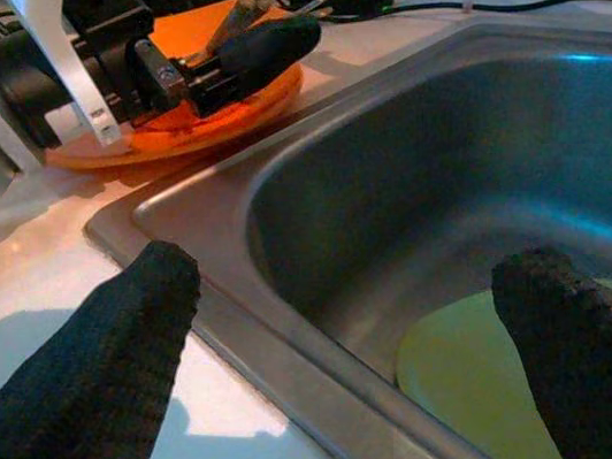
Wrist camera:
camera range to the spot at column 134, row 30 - 211 mm
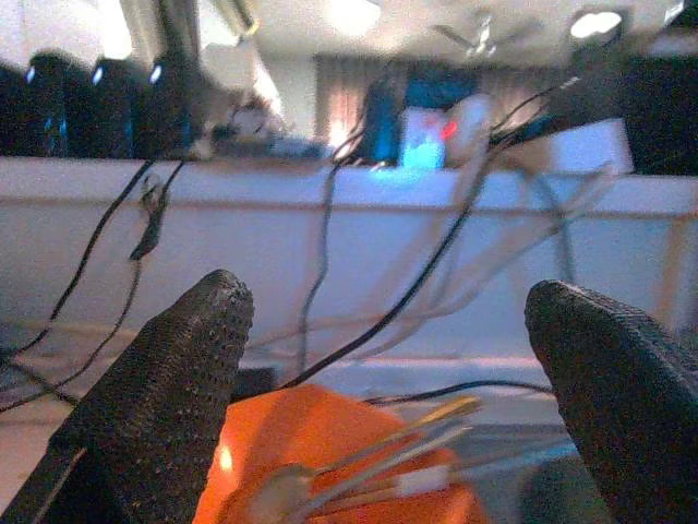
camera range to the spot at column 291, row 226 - 419 mm
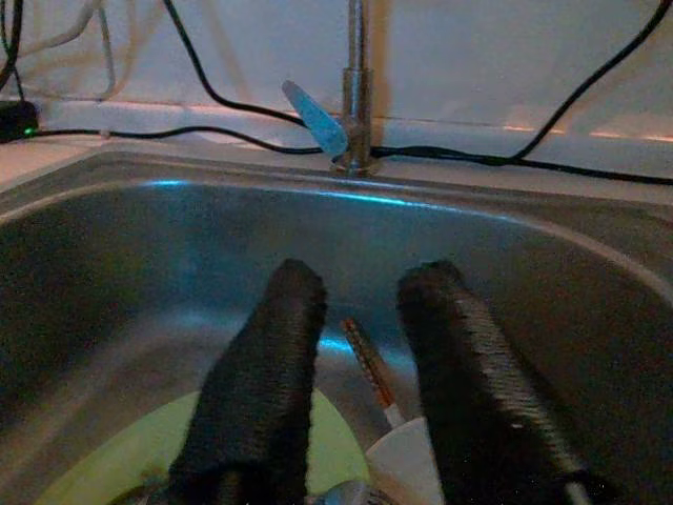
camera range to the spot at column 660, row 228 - 292 mm
